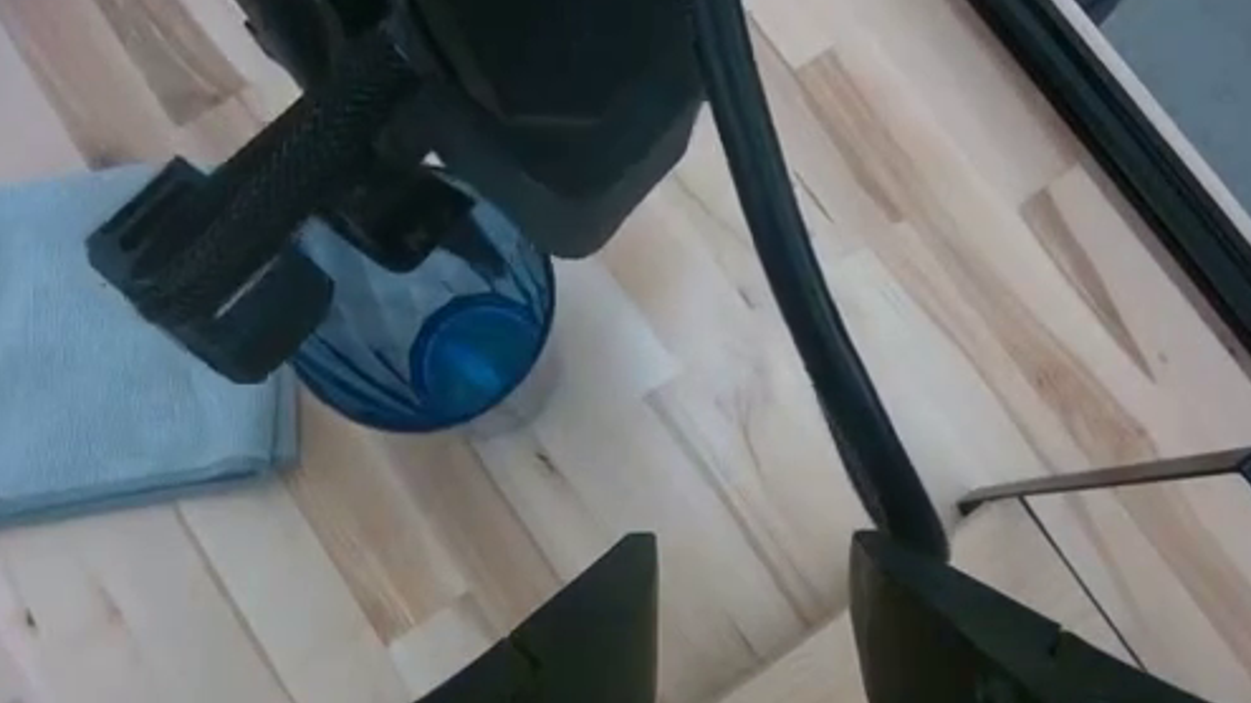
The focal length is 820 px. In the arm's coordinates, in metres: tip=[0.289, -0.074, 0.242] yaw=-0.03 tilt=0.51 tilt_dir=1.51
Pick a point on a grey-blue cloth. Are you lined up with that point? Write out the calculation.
Grey-blue cloth: at (92, 423)
Where the gripper would land: (689, 549)
Offset right in the image ~ -0.261 m
Offset up in the image ~ 0.052 m
Image right, in the arm's axes = (cos(yaw), sin(yaw)) = (cos(-0.03), sin(-0.03)) = (1.000, -0.030)
Image up, in the arm's axes = (-sin(yaw), cos(yaw)) = (0.030, 1.000)
Move = offset right * image right + offset up * image up = -0.261 * (1.000, -0.030) + 0.052 * (0.030, 1.000) = (-0.259, 0.060) m
Target = tip + move = (0.289, -0.074) + (-0.259, 0.060) = (0.030, -0.014) m
Distance to move = sqrt((-0.259)**2 + 0.060**2) = 0.266 m
Lined up (within 0.02 m)? 0.266 >= 0.02, so no
